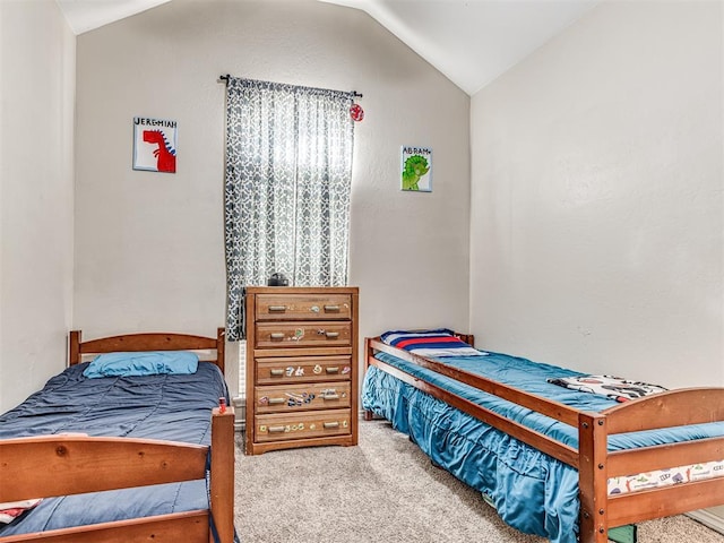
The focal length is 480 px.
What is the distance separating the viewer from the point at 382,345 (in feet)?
11.8

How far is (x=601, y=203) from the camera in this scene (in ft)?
9.05

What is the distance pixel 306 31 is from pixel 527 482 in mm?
3435

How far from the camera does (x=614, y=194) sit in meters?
2.67

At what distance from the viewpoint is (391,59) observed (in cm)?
393

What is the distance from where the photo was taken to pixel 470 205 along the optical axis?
410 centimetres

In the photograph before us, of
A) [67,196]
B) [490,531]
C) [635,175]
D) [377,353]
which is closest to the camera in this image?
[490,531]

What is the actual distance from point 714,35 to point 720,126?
16.5 inches

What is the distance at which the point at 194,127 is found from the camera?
3426 millimetres

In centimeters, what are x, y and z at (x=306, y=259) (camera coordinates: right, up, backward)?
(-42, 9, -357)

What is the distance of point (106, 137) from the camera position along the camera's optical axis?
3.26 meters

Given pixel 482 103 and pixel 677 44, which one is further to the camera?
pixel 482 103

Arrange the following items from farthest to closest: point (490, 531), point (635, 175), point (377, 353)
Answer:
point (377, 353)
point (635, 175)
point (490, 531)

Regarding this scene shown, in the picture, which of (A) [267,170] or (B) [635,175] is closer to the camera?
(B) [635,175]

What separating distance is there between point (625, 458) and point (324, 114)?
300cm

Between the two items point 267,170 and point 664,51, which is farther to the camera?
point 267,170

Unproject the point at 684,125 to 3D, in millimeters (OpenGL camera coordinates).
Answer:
(1551, 703, -2285)

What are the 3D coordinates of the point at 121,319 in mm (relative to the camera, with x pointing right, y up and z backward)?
(-1647, -329, -3260)

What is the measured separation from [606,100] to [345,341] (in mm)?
2148

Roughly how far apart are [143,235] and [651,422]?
3129 mm

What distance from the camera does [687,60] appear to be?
2279 mm

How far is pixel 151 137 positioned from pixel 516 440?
3.00 meters

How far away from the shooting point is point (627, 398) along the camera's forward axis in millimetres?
2037
